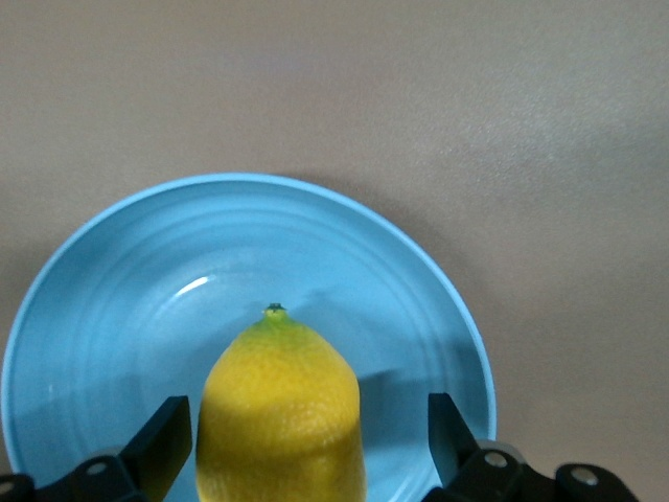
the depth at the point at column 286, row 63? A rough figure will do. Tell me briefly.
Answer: Roughly 7 inches from the viewpoint.
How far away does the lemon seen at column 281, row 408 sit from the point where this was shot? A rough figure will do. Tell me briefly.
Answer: Around 5 inches.
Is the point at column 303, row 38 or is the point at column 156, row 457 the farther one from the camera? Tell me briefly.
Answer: The point at column 303, row 38, by depth.
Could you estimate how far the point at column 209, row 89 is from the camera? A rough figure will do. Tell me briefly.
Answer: 7 inches from the camera.
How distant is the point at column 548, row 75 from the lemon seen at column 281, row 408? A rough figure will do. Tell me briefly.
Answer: Around 6 inches, point to point.
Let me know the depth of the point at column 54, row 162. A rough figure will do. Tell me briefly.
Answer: Looks like 7 inches.
